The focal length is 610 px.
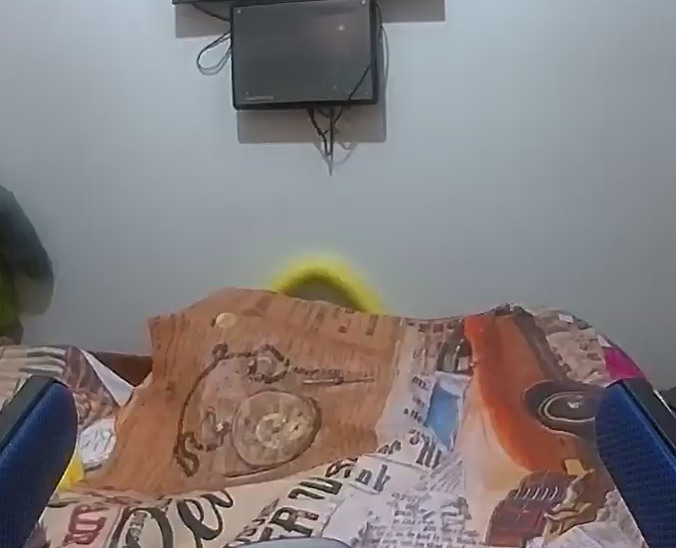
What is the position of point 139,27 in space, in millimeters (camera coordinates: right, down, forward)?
(-592, -724, 1652)

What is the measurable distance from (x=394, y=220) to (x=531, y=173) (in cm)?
40.3

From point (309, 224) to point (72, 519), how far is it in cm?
127.0

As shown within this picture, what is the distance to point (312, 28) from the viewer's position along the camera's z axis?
151.7 cm

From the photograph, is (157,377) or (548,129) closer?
(157,377)

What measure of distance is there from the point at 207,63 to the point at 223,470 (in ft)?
4.072

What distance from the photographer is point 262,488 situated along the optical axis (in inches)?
24.94

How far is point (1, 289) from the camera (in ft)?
5.933

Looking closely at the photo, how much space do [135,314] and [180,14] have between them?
0.937 metres

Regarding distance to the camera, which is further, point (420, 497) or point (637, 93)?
point (637, 93)

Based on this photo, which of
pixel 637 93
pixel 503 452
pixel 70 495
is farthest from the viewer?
pixel 637 93

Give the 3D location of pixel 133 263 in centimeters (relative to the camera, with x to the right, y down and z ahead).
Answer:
(-63.4, -2.5, 184.1)

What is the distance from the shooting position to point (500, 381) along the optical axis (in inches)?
36.96

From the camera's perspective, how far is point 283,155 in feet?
5.551

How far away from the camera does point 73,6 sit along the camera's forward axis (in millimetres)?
1662

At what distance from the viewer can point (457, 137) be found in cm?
160.8

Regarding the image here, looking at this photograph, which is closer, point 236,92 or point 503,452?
point 503,452

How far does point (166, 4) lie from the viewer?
5.331 feet

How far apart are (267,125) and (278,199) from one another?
0.689ft

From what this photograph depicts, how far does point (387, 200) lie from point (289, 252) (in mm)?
319

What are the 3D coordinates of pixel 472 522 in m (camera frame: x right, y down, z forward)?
(0.126, 0.236, 0.536)

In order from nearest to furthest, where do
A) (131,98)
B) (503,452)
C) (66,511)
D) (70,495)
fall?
(66,511) < (70,495) < (503,452) < (131,98)

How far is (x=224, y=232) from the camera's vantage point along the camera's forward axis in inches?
69.86
